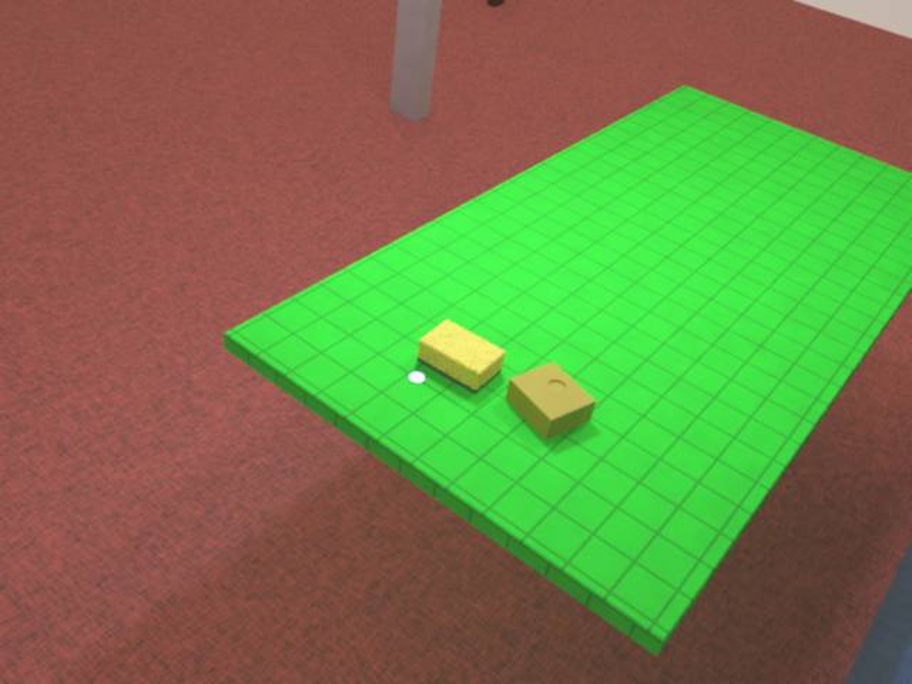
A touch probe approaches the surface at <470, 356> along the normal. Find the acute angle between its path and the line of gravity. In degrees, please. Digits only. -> 0
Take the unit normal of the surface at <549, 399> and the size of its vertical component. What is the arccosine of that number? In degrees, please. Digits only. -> 1
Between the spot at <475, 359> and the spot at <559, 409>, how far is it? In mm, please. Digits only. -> 128
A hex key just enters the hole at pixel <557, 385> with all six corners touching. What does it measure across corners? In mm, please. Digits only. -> 24
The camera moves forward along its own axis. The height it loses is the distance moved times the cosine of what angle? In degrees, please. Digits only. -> 51
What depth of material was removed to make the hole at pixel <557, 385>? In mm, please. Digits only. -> 3
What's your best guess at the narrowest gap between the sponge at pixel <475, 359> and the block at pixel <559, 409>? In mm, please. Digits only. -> 32
